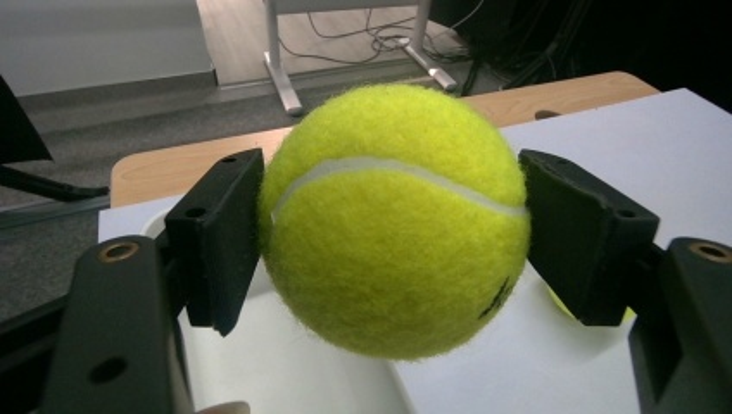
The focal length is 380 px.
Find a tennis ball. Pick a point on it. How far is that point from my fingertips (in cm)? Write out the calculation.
Where the fingertips would meet: at (382, 190), depth ~ 10.8 cm
Tennis ball: at (394, 218), depth ~ 7.8 cm
Ahead = object depth - fingertip depth = 7.8 - 10.8 = -3.0 cm
Right of the fingertips ~ 0.1 cm
Down from the fingertips ~ 0.7 cm
Total distance = sqrt(ahead**2 + right**2 + down**2) = sqrt((-3.0)**2 + 0.1**2 + 0.7**2) = 3.1 cm
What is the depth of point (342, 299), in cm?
8.4
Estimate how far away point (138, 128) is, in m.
1.47
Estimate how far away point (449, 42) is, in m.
2.26
